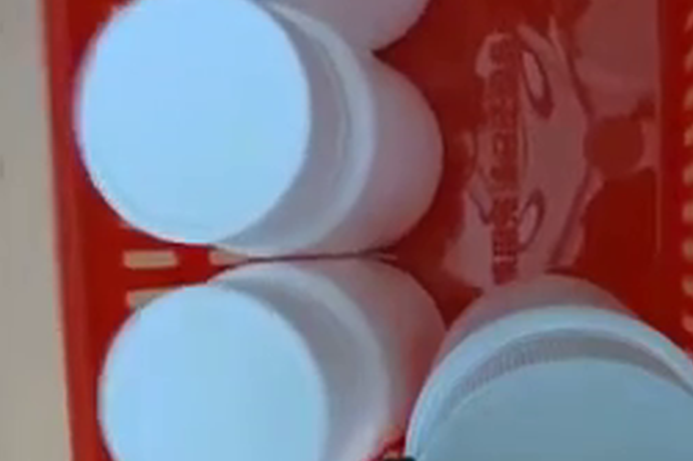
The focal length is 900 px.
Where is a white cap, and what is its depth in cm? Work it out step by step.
Pixel: (208, 97)
Endpoints: (125, 6), (271, 211)
Size in pixels = √((271 − 125)² + (211 − 6)²) = 252 px
True size ≈ 3.5 cm
Depth = focal length × true size / size in pixels = 900 × 3.5 / 252 = 12.5 cm
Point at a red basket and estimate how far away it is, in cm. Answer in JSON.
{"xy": [594, 53], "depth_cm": 17.8}
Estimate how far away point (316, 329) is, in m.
0.126
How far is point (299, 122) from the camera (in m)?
0.119
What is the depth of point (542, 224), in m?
0.184
